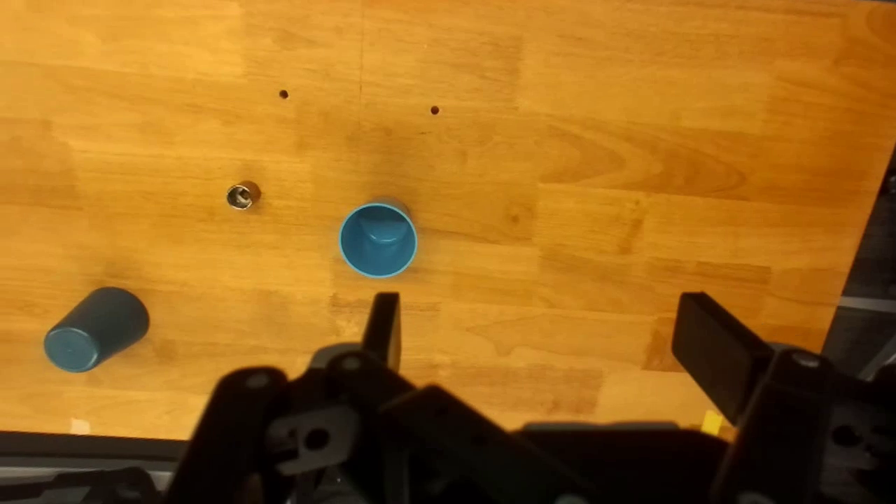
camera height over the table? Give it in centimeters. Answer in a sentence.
It's 57.0 cm up.

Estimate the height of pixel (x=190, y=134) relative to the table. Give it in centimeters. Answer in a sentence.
It's 0.0 cm up.

